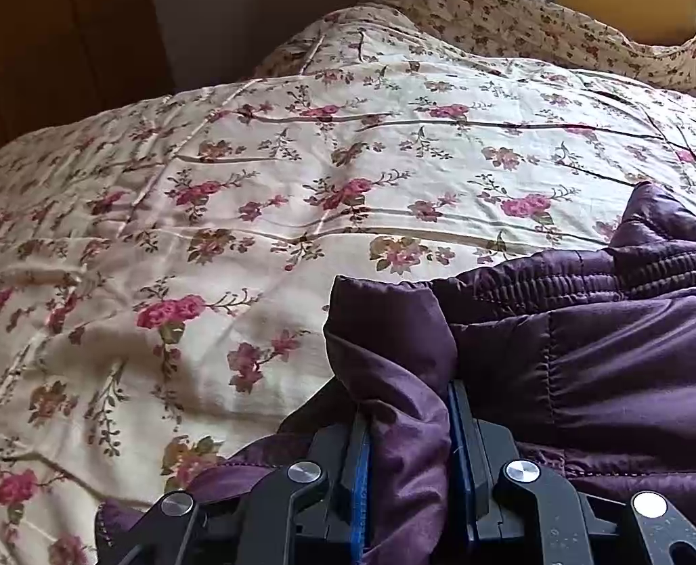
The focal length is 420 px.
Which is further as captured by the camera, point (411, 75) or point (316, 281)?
point (411, 75)

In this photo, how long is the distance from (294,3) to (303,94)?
3.559ft

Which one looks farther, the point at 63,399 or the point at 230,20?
the point at 230,20

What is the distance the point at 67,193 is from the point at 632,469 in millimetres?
419

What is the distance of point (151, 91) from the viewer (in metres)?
1.346

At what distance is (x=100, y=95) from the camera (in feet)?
3.591

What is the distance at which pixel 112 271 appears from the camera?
0.212 m

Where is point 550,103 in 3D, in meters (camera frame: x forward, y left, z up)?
(0.298, -0.165, 0.153)

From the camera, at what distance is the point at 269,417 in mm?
140

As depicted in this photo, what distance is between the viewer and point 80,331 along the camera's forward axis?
0.586 feet

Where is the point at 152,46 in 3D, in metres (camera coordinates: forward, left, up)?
(1.264, 0.770, 0.873)

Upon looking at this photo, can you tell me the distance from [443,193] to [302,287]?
0.319ft

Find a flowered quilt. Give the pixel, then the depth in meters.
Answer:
[281, 191], 0.243 meters

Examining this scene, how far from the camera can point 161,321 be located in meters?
0.171

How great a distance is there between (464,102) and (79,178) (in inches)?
13.62

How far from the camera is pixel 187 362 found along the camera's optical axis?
0.515ft

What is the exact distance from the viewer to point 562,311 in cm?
10.8
